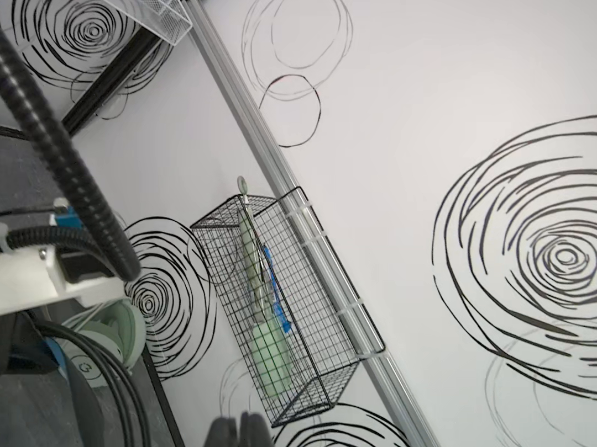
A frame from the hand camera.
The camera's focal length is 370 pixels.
1. Of the spot at (319, 170) and the spot at (512, 361), which lies nearer to the camera?
Depth-wise, of the spot at (319, 170) and the spot at (512, 361), the nearer is the spot at (512, 361).
2. Does the spot at (507, 207) appear closer to the camera than the spot at (308, 435) in this picture?
yep
3. Distance from the spot at (514, 131) to the spot at (486, 33)?
The straight-line distance between the spot at (486, 33) and the spot at (514, 131) is 13.0 centimeters.
